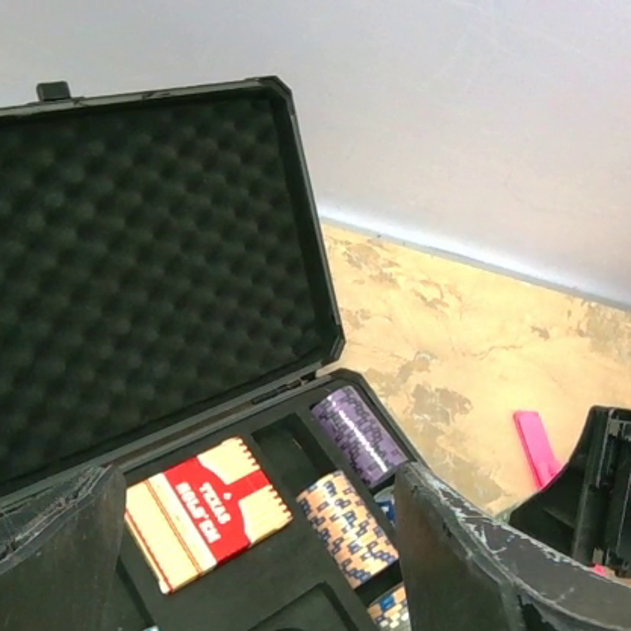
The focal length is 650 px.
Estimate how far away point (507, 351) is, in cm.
65.3
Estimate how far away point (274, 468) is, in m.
0.43
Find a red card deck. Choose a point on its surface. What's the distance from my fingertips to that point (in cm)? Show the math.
Where the fingertips would meet: pixel (257, 479), depth ≈ 14.8 cm
Red card deck: pixel (208, 507), depth ≈ 39.5 cm
Forward = object depth - fingertip depth = 39.5 - 14.8 = 24.7 cm
Right of the fingertips ≈ -4.3 cm
Down from the fingertips ≈ 5.9 cm
Straight-line distance = √(forward² + right² + down²) = √(24.7² + (-4.3)² + 5.9²) = 25.8 cm
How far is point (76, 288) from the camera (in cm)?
40.1
